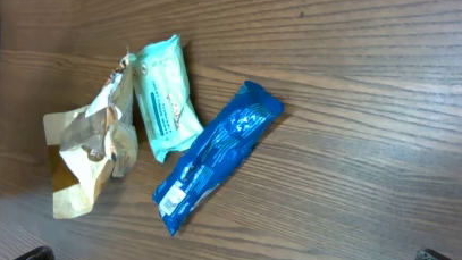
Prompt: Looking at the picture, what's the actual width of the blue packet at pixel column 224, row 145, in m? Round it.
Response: 0.05 m.

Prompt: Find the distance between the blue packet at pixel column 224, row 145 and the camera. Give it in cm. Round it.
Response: 35 cm.

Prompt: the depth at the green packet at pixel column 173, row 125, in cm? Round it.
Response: 40 cm.

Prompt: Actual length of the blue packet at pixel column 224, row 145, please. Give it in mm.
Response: 174 mm.

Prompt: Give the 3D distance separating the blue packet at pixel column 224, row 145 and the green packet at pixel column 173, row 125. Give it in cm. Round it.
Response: 8 cm.

